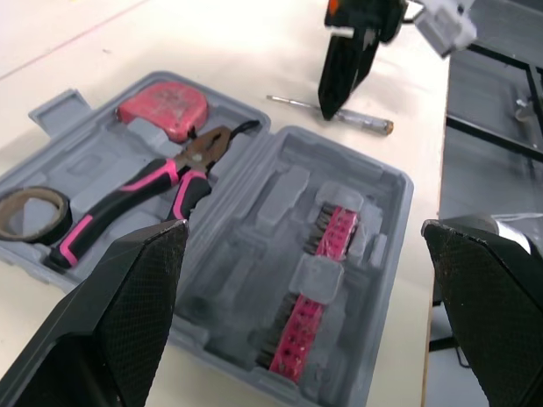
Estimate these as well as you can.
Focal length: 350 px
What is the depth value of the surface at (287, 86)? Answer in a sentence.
In camera coordinates, the surface at (287, 86) has a depth of 36.4 cm.
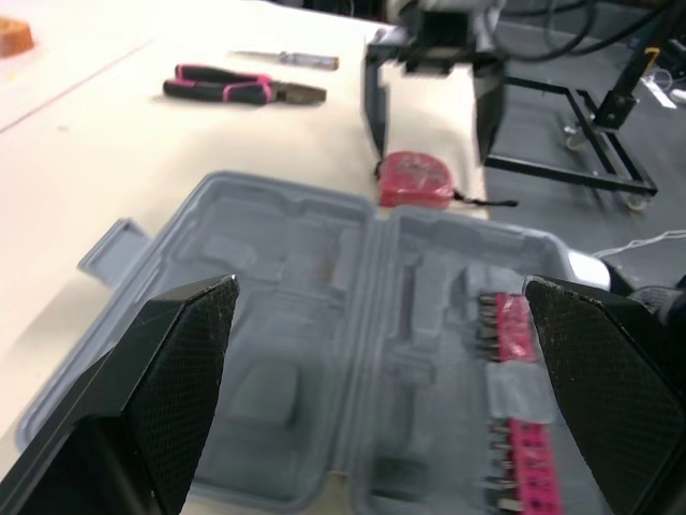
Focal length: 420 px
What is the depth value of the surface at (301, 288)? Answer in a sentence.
In camera coordinates, the surface at (301, 288) has a depth of 23.7 cm.
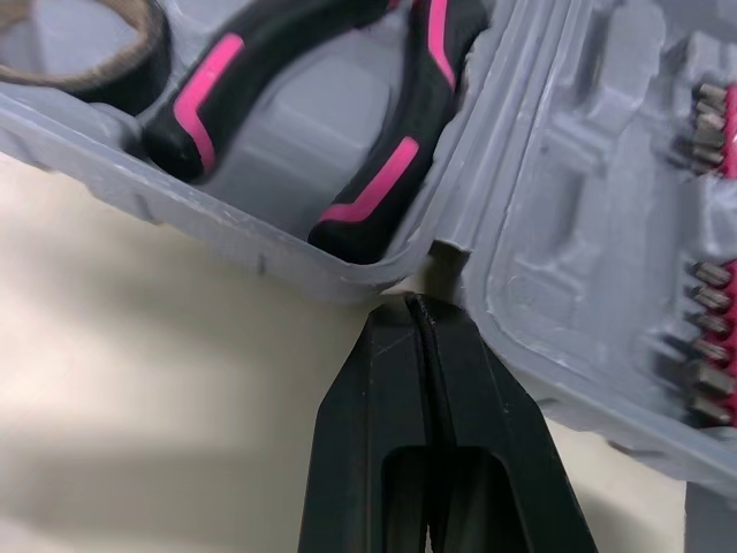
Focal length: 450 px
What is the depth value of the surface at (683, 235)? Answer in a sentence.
In camera coordinates, the surface at (683, 235) has a depth of 13.1 cm.
